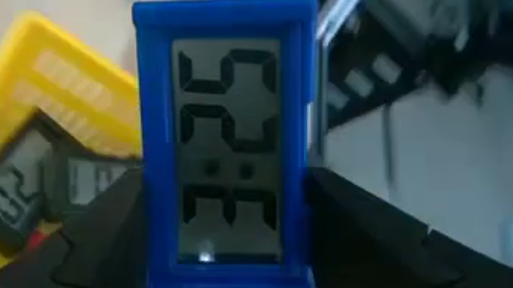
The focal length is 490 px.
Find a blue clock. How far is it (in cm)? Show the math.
Pixel: (224, 49)
Edges: (144, 150), (306, 150)
Size in pixels = 306 - 144 = 162 px
Actual size ≈ 3.3 cm
Distance = focal length × actual size / size in pixels = 490 × 3.3 / 162 = 10.0 cm
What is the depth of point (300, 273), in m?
0.098
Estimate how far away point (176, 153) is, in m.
0.101
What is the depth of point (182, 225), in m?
0.102
